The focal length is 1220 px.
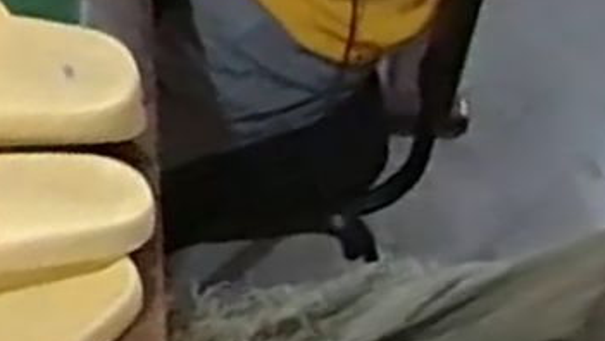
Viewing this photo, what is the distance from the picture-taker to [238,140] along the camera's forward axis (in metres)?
1.259

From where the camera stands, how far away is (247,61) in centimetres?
127.9

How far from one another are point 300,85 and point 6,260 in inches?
23.96

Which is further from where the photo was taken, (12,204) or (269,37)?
(269,37)

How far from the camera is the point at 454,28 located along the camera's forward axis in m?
1.328

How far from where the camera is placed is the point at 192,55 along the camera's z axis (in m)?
1.268

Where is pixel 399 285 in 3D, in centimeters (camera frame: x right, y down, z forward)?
(7.7, 9.2, 97.2)

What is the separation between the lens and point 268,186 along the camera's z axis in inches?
50.59

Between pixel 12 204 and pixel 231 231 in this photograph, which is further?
pixel 231 231

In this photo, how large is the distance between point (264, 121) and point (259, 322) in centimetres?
40.4

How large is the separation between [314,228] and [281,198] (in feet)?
0.159

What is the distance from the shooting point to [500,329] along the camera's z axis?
88.2 cm

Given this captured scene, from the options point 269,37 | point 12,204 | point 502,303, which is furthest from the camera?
point 269,37

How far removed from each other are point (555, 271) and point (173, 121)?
0.526m

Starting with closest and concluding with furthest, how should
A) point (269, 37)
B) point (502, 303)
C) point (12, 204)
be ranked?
point (12, 204), point (502, 303), point (269, 37)

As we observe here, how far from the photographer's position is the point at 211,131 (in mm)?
1253

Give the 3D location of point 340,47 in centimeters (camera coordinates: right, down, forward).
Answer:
(4.0, -12.9, 129.7)

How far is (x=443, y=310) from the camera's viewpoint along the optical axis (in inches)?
36.49

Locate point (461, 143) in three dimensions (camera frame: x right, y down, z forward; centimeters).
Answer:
(27.4, -4.5, 212.0)

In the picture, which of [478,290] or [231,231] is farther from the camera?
[231,231]

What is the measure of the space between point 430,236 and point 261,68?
2.589 ft

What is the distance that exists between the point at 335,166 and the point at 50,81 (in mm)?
528

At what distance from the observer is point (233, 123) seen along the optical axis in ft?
4.138
